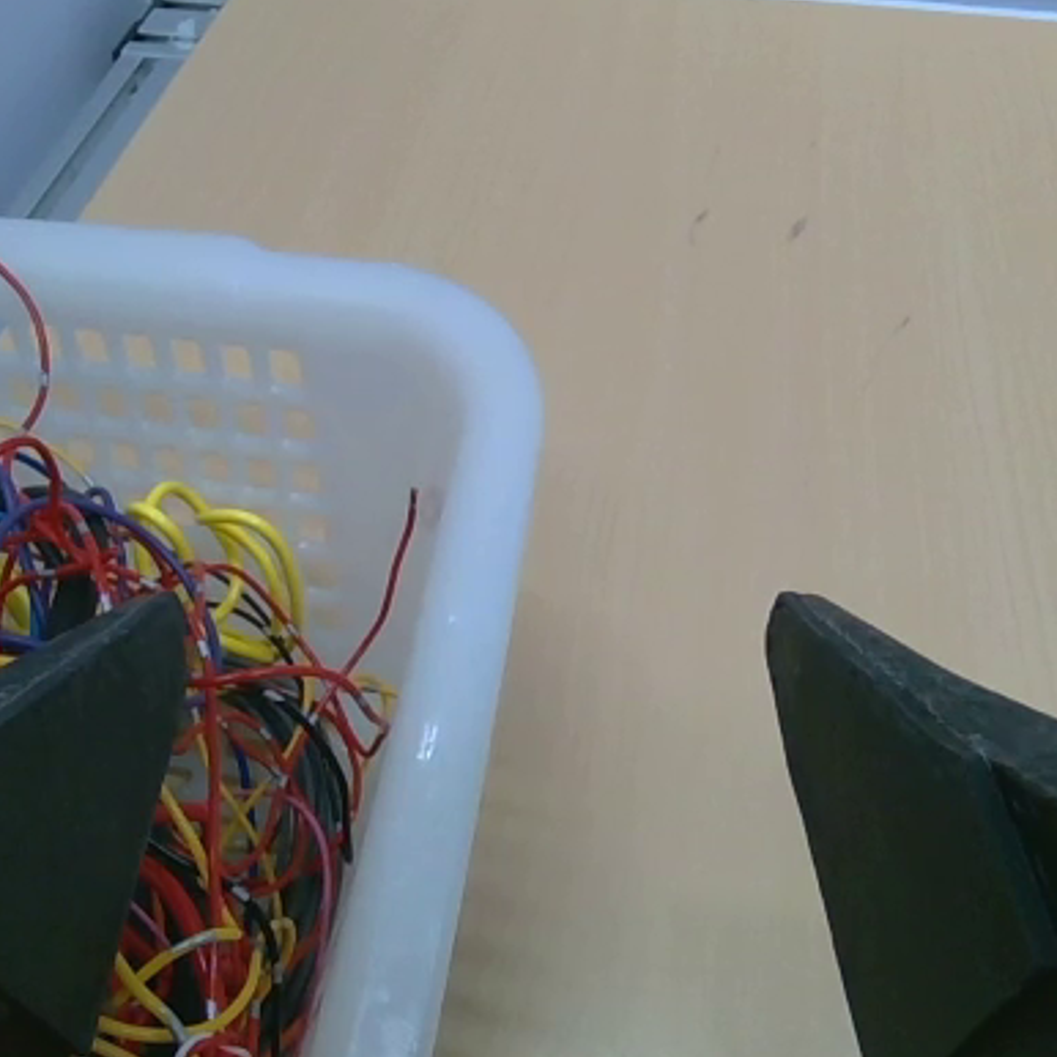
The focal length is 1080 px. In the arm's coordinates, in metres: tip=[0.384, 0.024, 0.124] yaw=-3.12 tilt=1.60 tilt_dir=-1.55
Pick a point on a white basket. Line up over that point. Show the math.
White basket: pixel (313, 387)
Where the gripper would land: (479, 637)
Offset right in the image ≈ -0.034 m
Offset up in the image ≈ 0.065 m
Image right, in the arm's axes = (cos(yaw), sin(yaw)) = (cos(-3.12), sin(-3.12)) = (-1.000, -0.022)
Image up, in the arm's axes = (-sin(yaw), cos(yaw)) = (0.022, -1.000)
Move = offset right * image right + offset up * image up = -0.034 * (-1.000, -0.022) + 0.065 * (0.022, -1.000) = (0.035, -0.064) m
New position = tip + move = (0.384, 0.024) + (0.035, -0.064) = (0.419, -0.040) m
Distance to move = sqrt(0.035^2 + (-0.064)^2) = 0.073 m
Lined up to begin with (within 0.02 m)? 0.073 >= 0.02, so no
